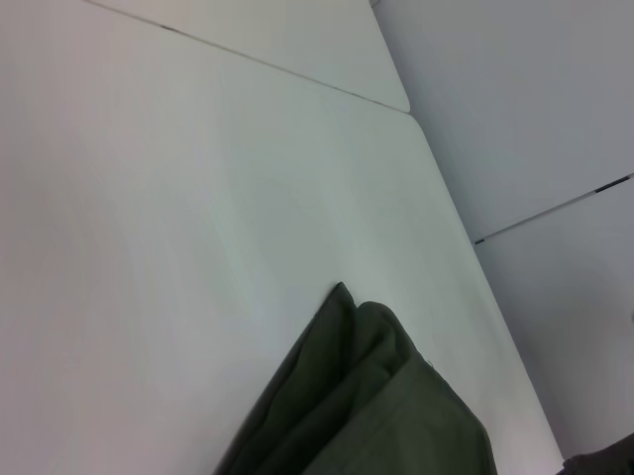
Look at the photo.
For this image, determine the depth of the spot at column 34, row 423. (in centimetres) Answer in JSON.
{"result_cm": 25.8}
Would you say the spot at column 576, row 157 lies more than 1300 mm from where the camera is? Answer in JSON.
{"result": false}
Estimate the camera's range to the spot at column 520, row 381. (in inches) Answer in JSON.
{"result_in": 29.3}
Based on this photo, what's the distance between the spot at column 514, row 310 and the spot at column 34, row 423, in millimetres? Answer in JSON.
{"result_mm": 673}
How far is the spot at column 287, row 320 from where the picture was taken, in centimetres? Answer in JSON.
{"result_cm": 42.3}
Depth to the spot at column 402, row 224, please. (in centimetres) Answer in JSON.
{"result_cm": 65.4}
